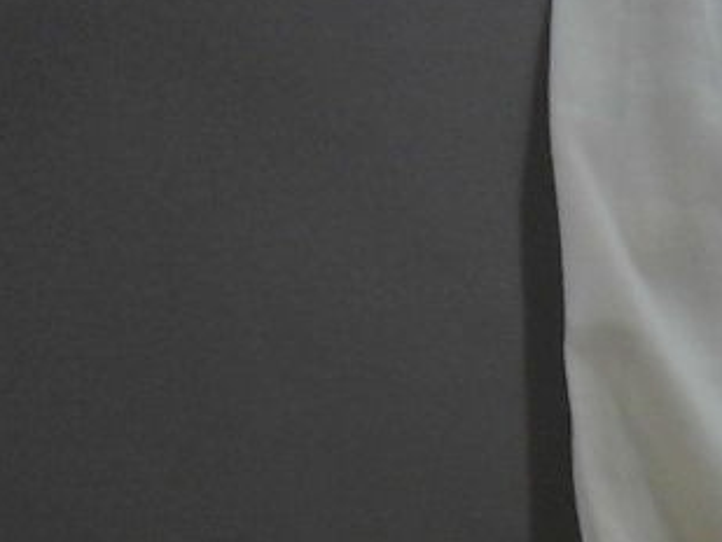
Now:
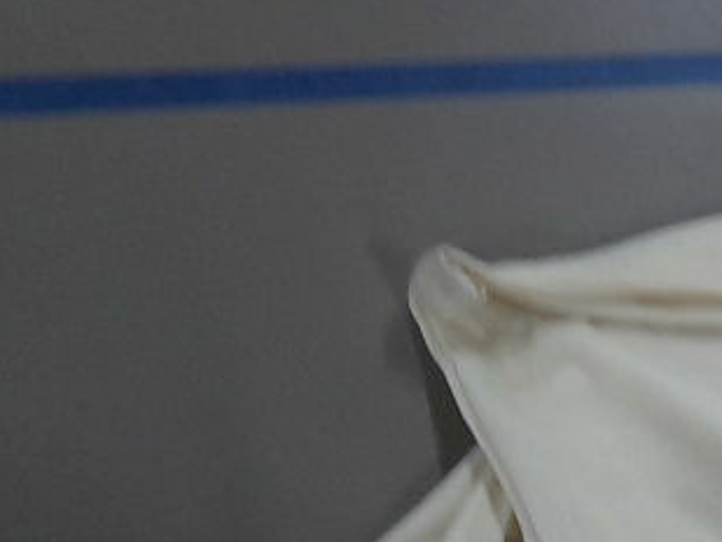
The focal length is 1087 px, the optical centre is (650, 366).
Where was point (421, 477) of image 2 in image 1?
out of view
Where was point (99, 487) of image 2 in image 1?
out of view
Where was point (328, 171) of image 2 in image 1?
out of view
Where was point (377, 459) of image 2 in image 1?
out of view
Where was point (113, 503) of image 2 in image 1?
out of view
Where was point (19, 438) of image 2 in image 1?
out of view
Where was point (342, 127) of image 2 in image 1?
out of view
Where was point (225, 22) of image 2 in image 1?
out of view
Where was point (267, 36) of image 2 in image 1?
out of view
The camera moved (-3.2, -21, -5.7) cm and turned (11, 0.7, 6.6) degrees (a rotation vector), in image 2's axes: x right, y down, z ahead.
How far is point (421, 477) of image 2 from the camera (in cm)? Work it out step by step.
In image 1: out of view, so can't triangulate
Depth ≈ 24.9 cm
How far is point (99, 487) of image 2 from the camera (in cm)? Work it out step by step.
In image 1: out of view, so can't triangulate
Depth ≈ 23.4 cm
